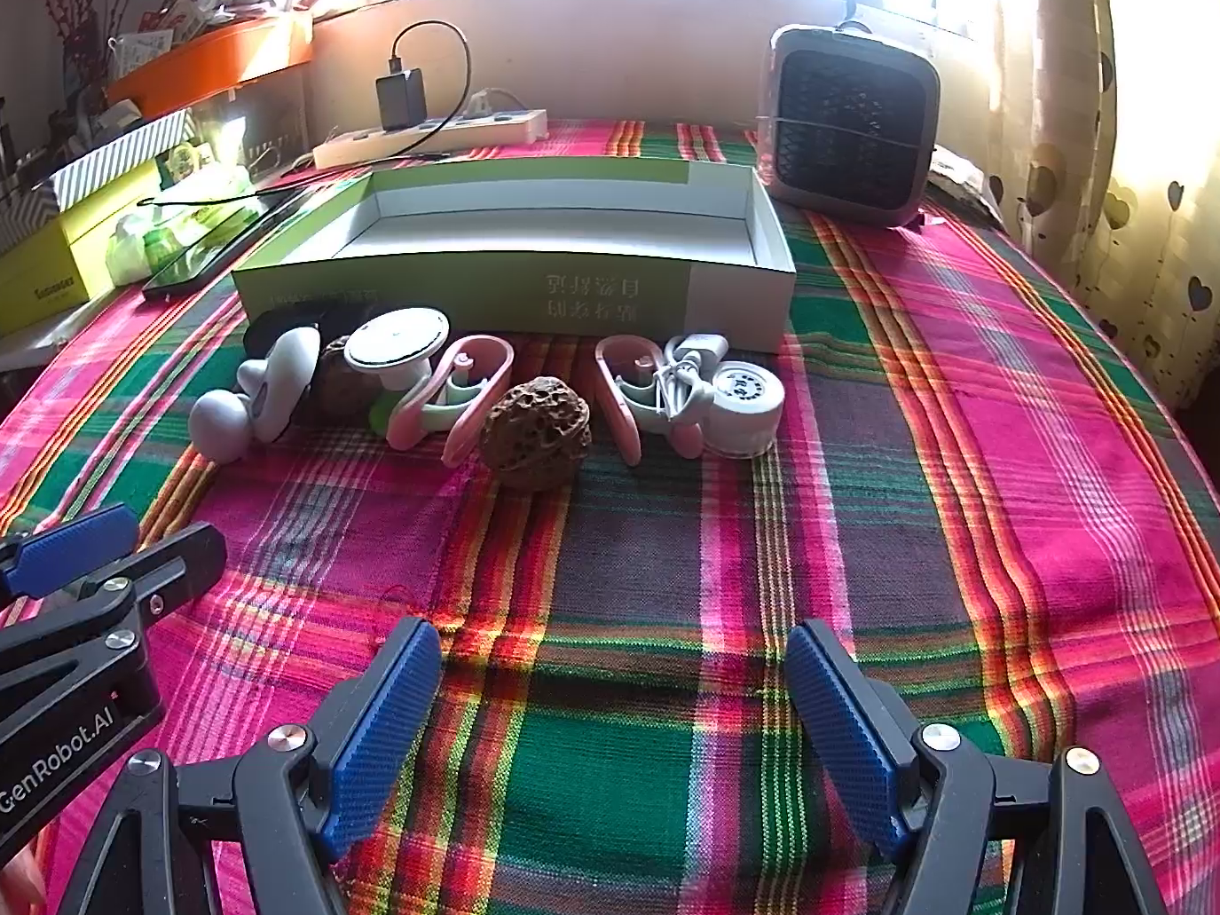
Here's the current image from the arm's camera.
### Okay, the small white cap at (743,423) versus the box at (673,267): which one's closer to the camera?
the small white cap

### Teleop here, how wide is the walnut at (535,439) so I can set the jaws, in millimetres?
28 mm

### What depth does the camera see the walnut at (535,439) at, in millimetres?
139 mm

